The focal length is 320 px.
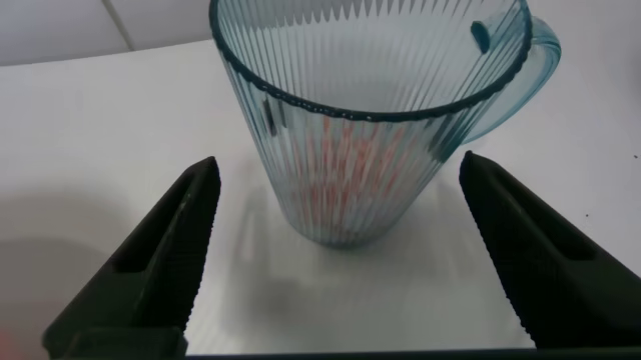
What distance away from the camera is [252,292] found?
15.6 centimetres

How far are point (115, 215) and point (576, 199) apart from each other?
0.840 feet

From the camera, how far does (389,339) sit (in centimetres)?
14.5

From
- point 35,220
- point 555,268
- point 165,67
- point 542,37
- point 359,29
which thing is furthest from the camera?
point 165,67

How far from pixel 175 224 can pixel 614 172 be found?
0.237 m

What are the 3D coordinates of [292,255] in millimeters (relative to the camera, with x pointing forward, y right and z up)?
(165, -11, -39)

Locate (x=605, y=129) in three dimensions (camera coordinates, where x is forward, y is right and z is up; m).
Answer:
(0.204, 0.186, 0.032)

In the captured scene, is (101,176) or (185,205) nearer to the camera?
(185,205)

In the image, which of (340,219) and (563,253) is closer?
(563,253)

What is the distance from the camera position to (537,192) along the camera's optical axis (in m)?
0.182

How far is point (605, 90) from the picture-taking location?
0.725ft

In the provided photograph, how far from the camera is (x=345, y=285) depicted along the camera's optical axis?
0.157 meters

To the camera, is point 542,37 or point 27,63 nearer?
point 542,37

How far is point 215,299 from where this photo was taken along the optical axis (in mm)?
155

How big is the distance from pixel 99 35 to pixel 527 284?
0.310 meters

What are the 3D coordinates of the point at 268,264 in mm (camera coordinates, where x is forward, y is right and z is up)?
(163, -23, -43)

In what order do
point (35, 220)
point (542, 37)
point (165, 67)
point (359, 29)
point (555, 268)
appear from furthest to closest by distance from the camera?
point (165, 67), point (35, 220), point (359, 29), point (542, 37), point (555, 268)

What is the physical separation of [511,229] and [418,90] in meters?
0.069

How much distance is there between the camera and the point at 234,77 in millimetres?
76

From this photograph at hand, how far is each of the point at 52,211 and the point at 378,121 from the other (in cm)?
19.5

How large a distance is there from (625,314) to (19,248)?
0.779 ft

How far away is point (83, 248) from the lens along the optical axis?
0.545 feet

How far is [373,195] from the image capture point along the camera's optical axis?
3.98 inches
